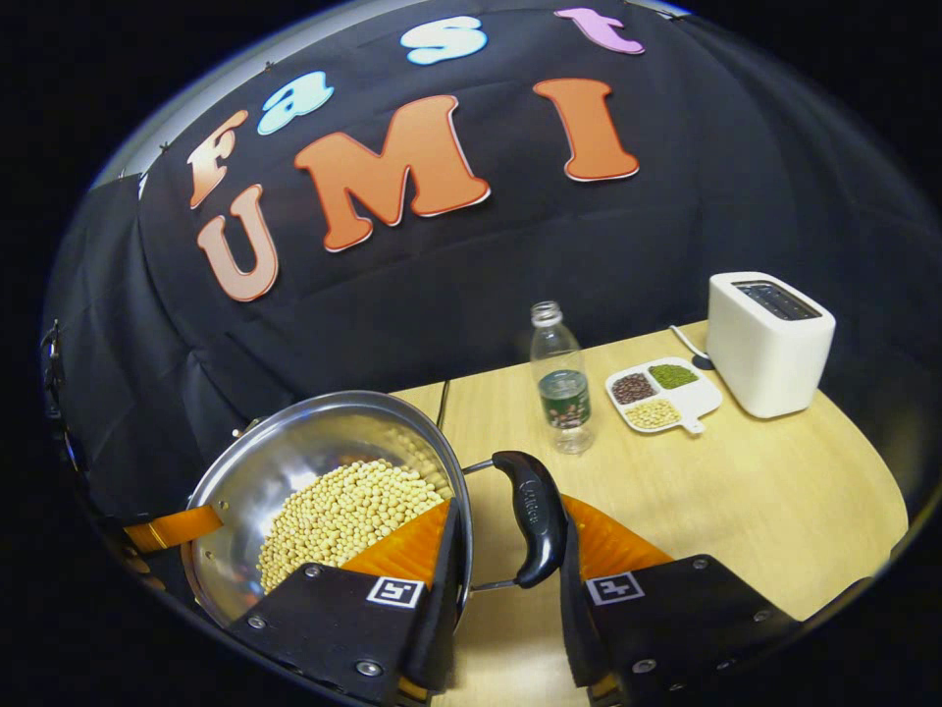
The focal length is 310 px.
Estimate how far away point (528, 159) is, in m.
0.509
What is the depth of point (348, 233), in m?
0.569
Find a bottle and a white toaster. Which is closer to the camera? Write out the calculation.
Bottle: pixel (557, 366), depth ≈ 35.3 cm
White toaster: pixel (754, 350), depth ≈ 30.9 cm
Comparison: 30.9 < 35.3
Closer: white toaster
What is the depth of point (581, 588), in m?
0.064
